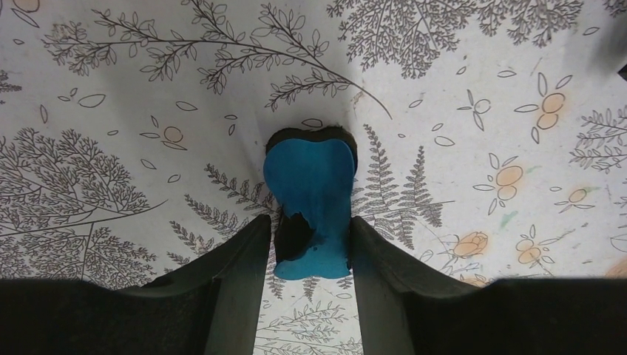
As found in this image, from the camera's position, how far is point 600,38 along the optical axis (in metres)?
0.123

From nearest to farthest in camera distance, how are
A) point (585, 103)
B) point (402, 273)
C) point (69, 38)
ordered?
point (402, 273) < point (69, 38) < point (585, 103)

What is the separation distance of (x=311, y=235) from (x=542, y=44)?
0.117 metres

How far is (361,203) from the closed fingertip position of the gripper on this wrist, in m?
0.027

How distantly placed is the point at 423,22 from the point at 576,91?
7.5cm

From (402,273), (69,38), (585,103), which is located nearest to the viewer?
(402,273)

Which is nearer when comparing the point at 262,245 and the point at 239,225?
the point at 262,245

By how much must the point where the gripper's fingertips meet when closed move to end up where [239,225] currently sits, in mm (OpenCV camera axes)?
(-34, 2, 7)

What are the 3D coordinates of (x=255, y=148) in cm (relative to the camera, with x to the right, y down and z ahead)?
(-2.5, -1.4, 13.7)

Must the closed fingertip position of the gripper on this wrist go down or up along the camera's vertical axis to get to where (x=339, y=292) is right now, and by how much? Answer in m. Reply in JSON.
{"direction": "down", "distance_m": 0.045}

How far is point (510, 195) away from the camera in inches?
6.19

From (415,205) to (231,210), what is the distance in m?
0.089

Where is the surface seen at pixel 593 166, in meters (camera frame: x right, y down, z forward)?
(0.134, -0.007, 0.152)

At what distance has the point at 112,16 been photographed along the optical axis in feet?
0.357

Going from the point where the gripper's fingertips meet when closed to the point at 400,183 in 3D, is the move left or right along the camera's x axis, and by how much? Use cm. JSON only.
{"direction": "right", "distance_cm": 4.3}

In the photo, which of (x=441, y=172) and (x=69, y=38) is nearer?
(x=69, y=38)

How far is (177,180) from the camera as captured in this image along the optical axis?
14.2cm

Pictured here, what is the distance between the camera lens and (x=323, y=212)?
12.3 centimetres

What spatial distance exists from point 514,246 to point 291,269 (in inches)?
5.01

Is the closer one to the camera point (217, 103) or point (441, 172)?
point (217, 103)

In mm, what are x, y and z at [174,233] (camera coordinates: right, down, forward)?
(-69, 26, 156)

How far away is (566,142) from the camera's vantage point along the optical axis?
14.4cm

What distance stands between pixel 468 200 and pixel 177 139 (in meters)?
0.139

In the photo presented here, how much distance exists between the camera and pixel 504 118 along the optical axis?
137 mm

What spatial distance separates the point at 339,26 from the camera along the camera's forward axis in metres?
0.115

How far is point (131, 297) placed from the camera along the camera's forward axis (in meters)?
0.040

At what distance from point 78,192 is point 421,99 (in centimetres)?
15.6
